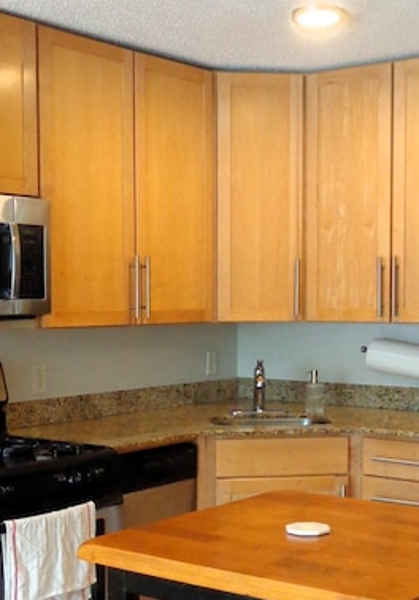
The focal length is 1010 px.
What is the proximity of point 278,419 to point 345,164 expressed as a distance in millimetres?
1100

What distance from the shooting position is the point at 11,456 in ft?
10.3

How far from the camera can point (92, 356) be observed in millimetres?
4159

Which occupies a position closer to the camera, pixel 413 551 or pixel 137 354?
pixel 413 551

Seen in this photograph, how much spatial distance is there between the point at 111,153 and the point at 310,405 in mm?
1468

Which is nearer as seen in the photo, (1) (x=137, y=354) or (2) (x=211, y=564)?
(2) (x=211, y=564)

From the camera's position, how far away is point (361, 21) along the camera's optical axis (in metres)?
3.57

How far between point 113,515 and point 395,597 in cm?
180

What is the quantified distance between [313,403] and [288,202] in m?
0.91

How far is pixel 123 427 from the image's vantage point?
3.84 m

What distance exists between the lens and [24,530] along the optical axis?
2889mm

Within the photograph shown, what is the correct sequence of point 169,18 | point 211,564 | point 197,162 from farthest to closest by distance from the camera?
point 197,162 > point 169,18 > point 211,564

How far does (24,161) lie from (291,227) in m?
1.30

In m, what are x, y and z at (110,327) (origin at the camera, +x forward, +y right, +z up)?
(4.20, -0.41, -0.12)

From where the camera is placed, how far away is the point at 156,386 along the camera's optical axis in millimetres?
4468

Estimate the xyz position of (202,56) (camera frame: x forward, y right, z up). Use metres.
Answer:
(4.13, -0.03, 0.97)

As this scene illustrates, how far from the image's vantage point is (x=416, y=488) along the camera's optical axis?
148 inches

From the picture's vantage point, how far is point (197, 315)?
4.23 metres

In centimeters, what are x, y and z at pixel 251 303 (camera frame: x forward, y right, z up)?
(432, 18, -2)

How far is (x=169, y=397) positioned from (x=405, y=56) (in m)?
1.75

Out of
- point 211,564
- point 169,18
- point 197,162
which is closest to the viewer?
point 211,564

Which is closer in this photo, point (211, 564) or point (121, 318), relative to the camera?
point (211, 564)

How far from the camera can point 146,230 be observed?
157 inches
